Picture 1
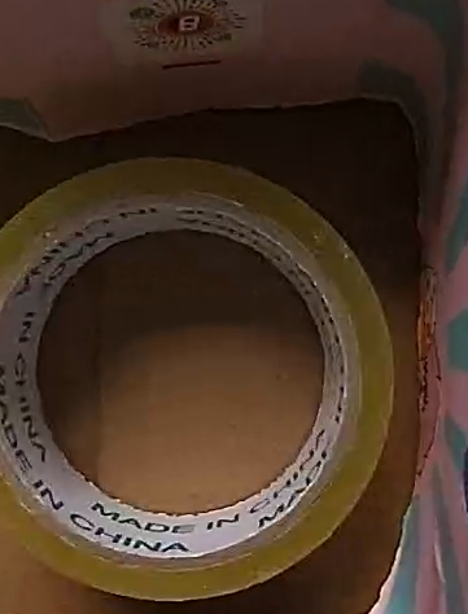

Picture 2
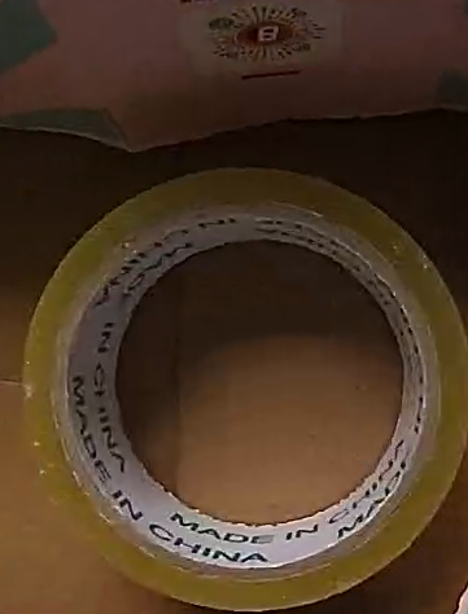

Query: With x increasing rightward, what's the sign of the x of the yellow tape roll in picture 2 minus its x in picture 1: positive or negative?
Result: Positive
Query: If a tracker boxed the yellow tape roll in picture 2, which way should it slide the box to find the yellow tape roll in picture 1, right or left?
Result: Left
